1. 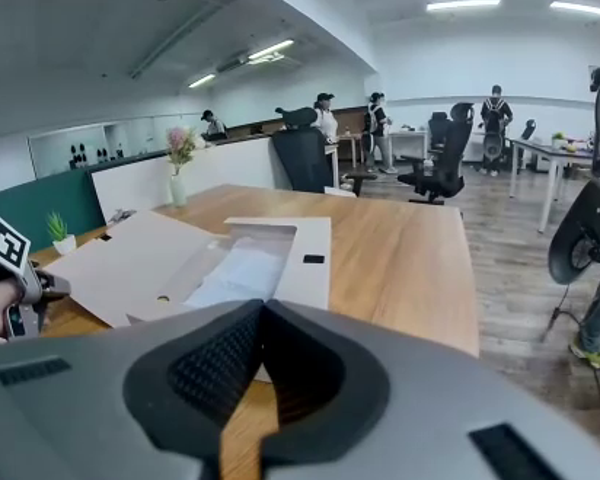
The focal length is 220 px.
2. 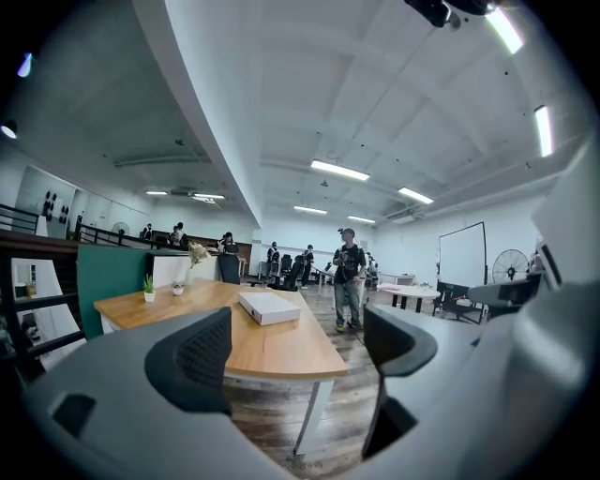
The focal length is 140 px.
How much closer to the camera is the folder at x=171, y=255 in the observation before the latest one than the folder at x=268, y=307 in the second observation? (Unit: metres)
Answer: 0.23m
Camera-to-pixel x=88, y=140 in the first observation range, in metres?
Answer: ~3.92m
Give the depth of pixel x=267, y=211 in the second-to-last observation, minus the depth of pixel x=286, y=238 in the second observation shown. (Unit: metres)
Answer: -5.06m
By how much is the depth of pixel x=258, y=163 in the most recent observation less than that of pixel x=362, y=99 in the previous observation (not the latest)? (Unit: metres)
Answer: 0.99m
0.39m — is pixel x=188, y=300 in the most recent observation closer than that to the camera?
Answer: Nope
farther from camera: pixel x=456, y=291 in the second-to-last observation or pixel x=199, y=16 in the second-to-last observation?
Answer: Pixel x=199, y=16 in the second-to-last observation
